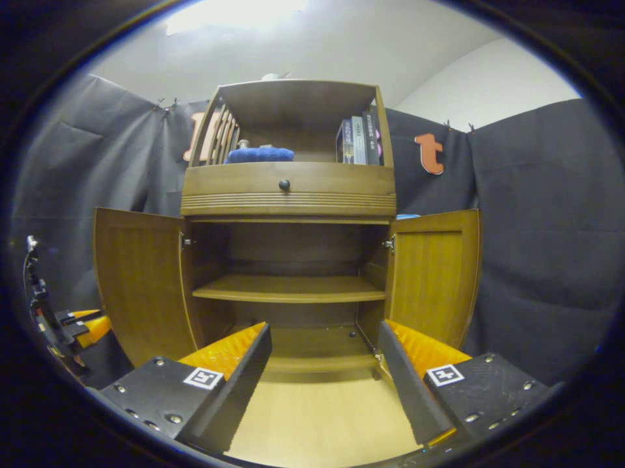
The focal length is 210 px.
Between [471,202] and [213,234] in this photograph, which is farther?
[471,202]

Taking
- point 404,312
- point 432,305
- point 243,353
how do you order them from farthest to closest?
1. point 404,312
2. point 432,305
3. point 243,353

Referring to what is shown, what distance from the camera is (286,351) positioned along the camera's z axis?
0.669 m

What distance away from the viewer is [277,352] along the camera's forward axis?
0.657 meters

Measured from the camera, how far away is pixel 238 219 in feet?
1.508

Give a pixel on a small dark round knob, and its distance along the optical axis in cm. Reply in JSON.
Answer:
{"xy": [284, 185], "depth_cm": 45.4}

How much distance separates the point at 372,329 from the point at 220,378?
68.2 centimetres

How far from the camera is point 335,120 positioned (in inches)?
31.81

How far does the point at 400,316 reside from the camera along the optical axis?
42.4cm

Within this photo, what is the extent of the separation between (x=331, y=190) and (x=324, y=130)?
1.966 feet

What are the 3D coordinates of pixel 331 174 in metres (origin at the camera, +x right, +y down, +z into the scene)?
(0.045, -0.161, 0.478)

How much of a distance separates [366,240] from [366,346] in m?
0.472

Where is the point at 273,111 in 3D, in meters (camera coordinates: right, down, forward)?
(-0.170, -0.584, 0.728)

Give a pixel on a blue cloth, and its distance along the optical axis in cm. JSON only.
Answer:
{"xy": [260, 155], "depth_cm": 49.0}

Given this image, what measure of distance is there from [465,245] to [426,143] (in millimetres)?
999

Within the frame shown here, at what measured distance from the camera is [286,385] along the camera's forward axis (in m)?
0.497

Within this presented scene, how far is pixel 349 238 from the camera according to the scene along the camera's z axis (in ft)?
2.818

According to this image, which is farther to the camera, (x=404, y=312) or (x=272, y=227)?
(x=272, y=227)

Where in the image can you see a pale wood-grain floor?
(316, 416)

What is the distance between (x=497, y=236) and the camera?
76.1 centimetres
